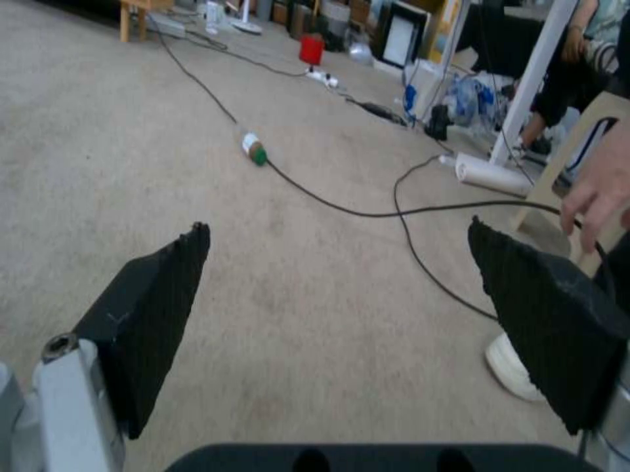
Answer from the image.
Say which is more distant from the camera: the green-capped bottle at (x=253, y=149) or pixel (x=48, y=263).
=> The green-capped bottle at (x=253, y=149)
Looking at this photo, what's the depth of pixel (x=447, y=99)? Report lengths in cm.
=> Approx. 225.0 centimeters
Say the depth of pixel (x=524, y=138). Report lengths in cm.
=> Approx. 195.3 centimeters
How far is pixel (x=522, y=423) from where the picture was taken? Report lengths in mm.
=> Approx. 565 millimeters
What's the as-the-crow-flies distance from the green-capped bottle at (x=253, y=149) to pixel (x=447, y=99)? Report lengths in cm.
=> Approx. 177.5 centimeters
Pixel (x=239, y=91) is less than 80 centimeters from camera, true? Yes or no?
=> No
